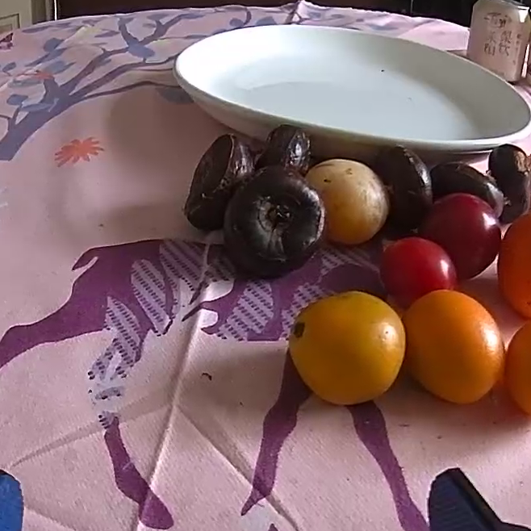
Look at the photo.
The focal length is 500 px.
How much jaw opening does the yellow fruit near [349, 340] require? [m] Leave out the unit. 0.036
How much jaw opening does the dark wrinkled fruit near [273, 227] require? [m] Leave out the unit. 0.046
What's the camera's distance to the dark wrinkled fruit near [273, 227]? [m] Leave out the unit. 0.198
